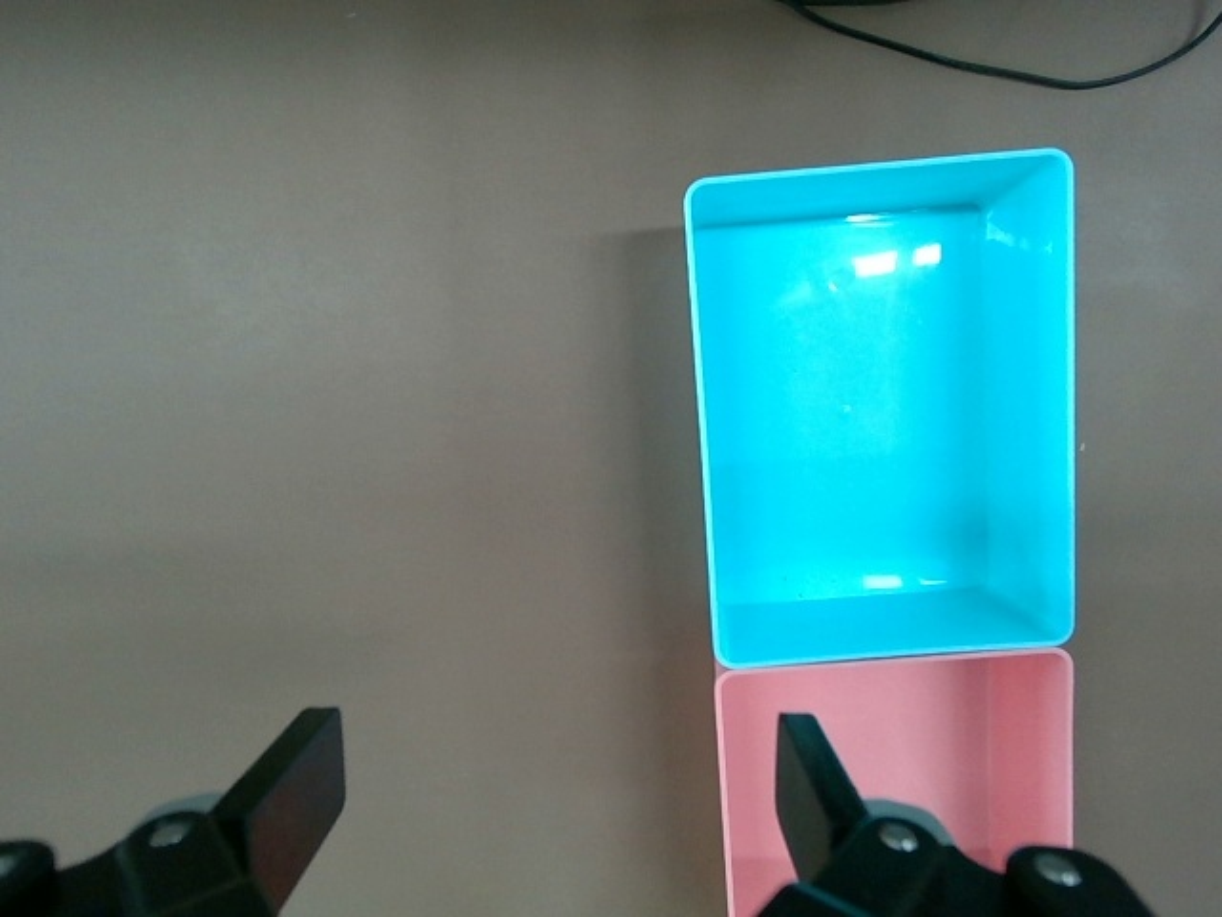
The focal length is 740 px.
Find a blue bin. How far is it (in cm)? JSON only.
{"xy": [884, 306], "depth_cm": 56.5}
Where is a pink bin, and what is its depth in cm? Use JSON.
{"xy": [961, 736], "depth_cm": 60.1}
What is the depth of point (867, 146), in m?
0.550
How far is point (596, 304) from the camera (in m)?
0.570
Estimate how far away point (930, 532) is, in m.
0.586
